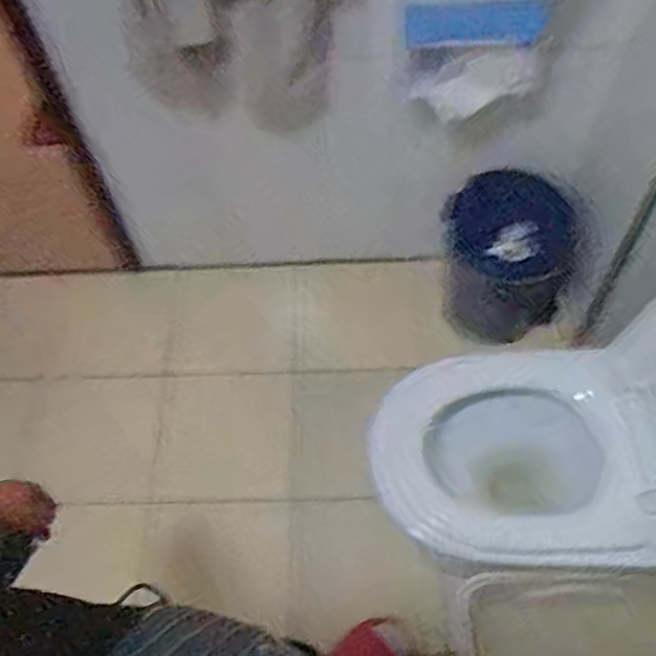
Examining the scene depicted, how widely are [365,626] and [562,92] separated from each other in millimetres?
1052

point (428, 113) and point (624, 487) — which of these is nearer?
point (624, 487)

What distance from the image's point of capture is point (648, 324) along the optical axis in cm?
106.6

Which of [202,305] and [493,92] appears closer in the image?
[493,92]

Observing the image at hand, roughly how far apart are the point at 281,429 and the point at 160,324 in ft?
1.316

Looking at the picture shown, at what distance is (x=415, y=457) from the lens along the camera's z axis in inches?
47.01

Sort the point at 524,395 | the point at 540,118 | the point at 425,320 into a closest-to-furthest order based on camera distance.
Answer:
1. the point at 524,395
2. the point at 540,118
3. the point at 425,320

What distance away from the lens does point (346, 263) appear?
1663 mm

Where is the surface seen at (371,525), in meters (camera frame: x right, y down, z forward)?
(0.088, 0.398, 1.420)

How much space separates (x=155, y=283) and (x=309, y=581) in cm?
76.9

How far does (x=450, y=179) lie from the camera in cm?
141.4

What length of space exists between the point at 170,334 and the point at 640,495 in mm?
1080

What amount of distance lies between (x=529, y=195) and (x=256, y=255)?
0.623 m

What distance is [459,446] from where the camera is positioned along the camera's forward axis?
1188 mm

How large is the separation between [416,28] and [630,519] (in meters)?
0.790

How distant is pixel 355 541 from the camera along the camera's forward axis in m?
1.419

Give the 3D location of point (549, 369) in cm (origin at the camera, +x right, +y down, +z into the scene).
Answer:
(36.3, 6.8, 115.5)

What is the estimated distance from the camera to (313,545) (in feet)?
4.669

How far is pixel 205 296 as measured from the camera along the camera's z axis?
5.489ft

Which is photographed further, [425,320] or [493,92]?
[425,320]

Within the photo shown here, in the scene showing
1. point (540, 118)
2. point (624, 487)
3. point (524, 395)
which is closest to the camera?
point (624, 487)

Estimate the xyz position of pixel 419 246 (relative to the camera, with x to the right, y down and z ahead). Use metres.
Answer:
(0.215, -0.191, 1.654)

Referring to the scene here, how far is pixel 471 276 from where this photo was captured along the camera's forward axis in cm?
152.0
